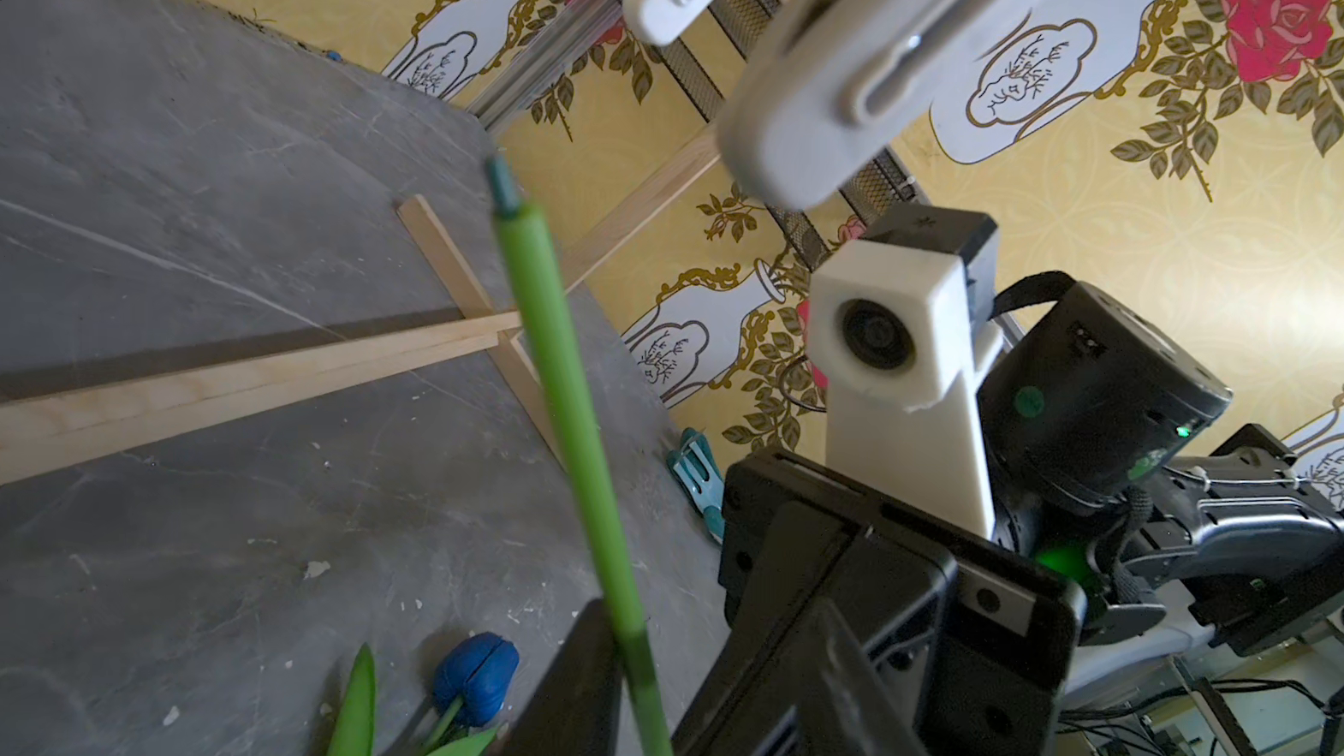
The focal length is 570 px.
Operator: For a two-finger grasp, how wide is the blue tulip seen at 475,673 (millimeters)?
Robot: Somewhere near 35 mm.
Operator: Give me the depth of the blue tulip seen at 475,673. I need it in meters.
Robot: Roughly 0.283 m from the viewpoint.
